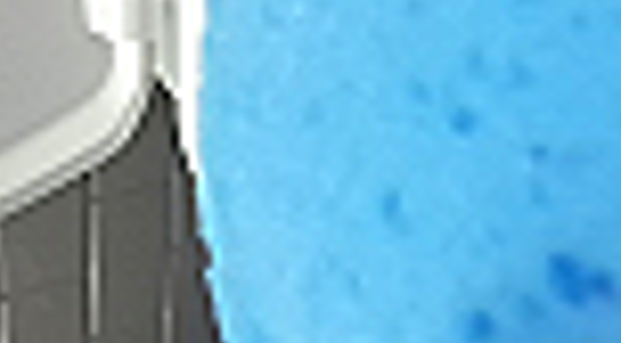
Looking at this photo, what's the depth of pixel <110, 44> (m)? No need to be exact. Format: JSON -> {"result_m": 0.23}
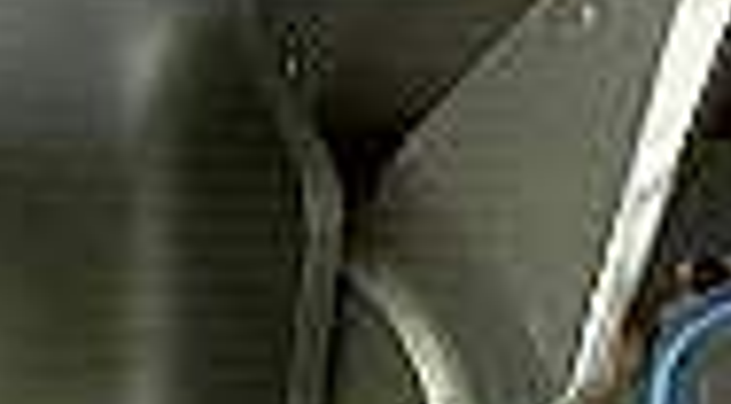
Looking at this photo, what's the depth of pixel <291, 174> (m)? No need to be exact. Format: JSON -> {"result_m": 0.17}
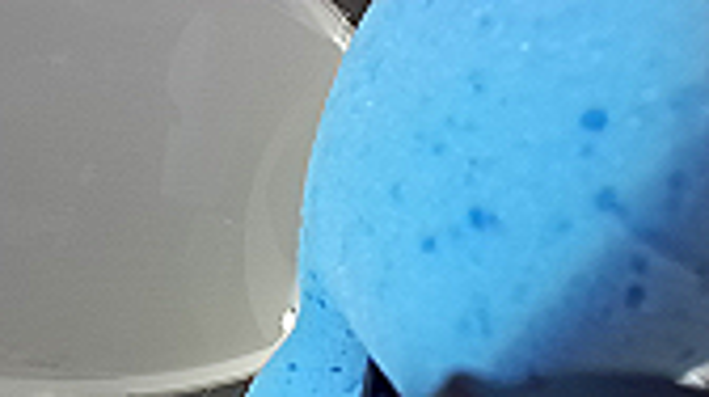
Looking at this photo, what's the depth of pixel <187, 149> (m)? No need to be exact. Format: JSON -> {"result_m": 0.28}
